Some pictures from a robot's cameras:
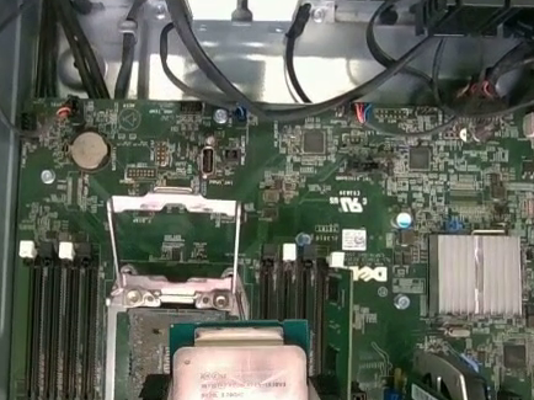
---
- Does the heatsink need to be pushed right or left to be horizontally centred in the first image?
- left
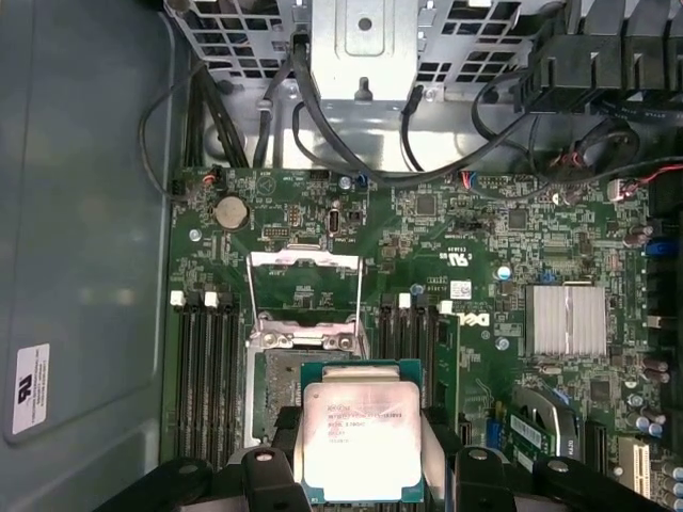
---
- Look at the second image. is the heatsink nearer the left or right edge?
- right
